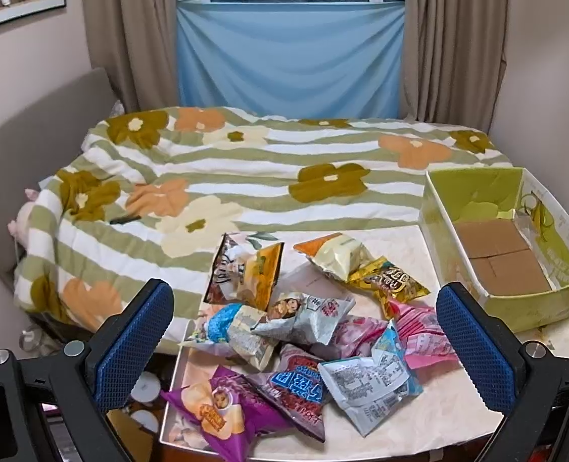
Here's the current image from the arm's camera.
What's the distance from my viewpoint to the point at [228, 82]?
Options: 62.4 inches | 90.9 inches

62.4 inches

I want to know how far the point at [515, 94] is from the camera.
Options: 23.1 inches | 43.3 inches | 151.8 inches | 81.0 inches

43.3 inches

Camera distance of the point at [542, 165]?
Options: 38.8 inches | 60.5 inches

38.8 inches

What's the camera's distance to the point at [76, 154]?
Options: 43.8 inches | 26.1 inches

43.8 inches

how far away is the point at [116, 224] from the point at [319, 132]
Options: 35.2 inches | 23.3 inches

35.2 inches

From where the camera sits, does the point at [116, 224] lie nearer than the point at [281, 375]?
Options: No | Yes

No

How far away does the point at [319, 132] sit from the point where this was shot?
Options: 50.6 inches | 23.3 inches

50.6 inches

